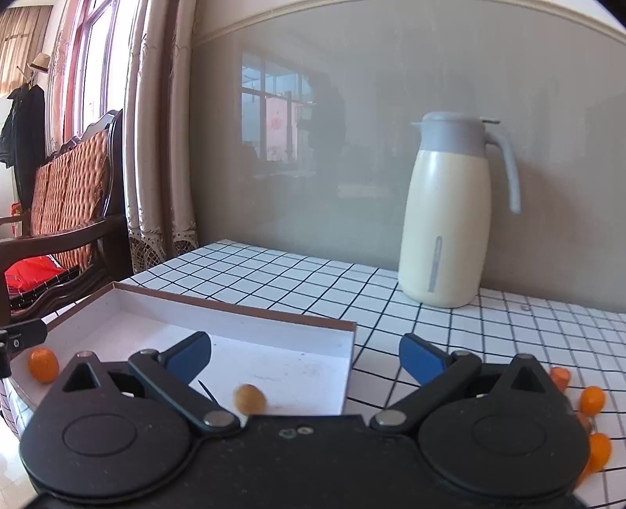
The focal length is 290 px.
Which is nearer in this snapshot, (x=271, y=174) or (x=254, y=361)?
(x=254, y=361)

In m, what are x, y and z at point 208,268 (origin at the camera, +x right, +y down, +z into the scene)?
(-0.185, 0.003, 0.533)

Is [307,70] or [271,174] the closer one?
[307,70]

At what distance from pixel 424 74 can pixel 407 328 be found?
0.43 m

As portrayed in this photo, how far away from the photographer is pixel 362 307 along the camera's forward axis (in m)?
0.41

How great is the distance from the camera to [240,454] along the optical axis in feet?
0.15

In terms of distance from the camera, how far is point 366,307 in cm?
40.6

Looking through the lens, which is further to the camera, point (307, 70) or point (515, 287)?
point (307, 70)

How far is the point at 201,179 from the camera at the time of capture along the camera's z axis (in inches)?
28.21

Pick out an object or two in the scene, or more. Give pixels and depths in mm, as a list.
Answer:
- tan oval fruit (249, 397): 216 mm
- cream thermos jug (449, 212): 349 mm

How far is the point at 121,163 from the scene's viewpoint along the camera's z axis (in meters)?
0.69

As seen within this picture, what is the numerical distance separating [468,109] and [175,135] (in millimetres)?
633

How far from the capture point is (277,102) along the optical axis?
55.5cm

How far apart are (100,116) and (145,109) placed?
95.3cm

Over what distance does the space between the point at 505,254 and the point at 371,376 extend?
35.4 cm

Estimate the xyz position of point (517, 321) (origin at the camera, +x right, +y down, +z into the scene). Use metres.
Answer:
(0.313, 0.081, 0.344)

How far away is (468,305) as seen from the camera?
0.40m

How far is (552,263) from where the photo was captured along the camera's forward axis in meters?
0.39
